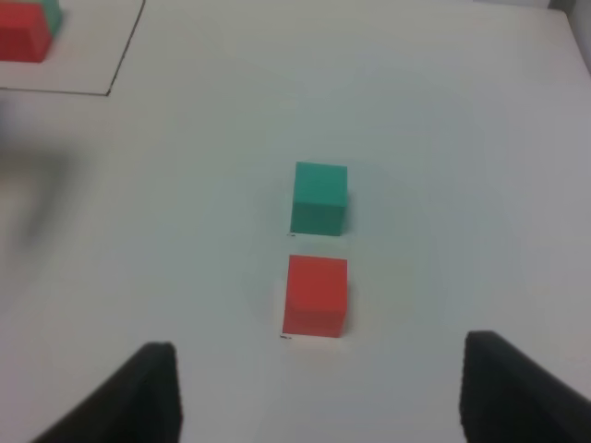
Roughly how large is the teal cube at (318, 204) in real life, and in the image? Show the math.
Real size ≈ 5.4 cm
Opposite edges: (316, 233), (323, 164)
Size in pixels = √((323 − 316)² + (233 − 164)²) = 69 px
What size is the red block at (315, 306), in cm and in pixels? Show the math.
Real size ≈ 5.4 cm
Opposite edges: (313, 335), (320, 257)
Size in pixels = √((320 − 313)² + (335 − 257)²) = 78 px
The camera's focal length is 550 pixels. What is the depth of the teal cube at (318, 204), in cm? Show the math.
Distance from the camera = focal length × real size ÷ size in pixels = 550 × 5.4 ÷ 69 = 43.0 cm
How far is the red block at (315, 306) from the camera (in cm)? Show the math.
Distance from the camera = focal length × real size ÷ size in pixels = 550 × 5.4 ÷ 78 = 38.1 cm
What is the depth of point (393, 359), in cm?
38.3
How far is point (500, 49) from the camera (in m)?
0.627
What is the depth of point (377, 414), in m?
0.359
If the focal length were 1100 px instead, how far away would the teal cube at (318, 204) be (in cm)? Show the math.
Distance from the camera = focal length × real size ÷ size in pixels = 1100 × 5.4 ÷ 69 = 86.1 cm
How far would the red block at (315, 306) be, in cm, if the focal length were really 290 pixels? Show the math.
Distance from the camera = focal length × real size ÷ size in pixels = 290 × 5.4 ÷ 78 = 20.1 cm
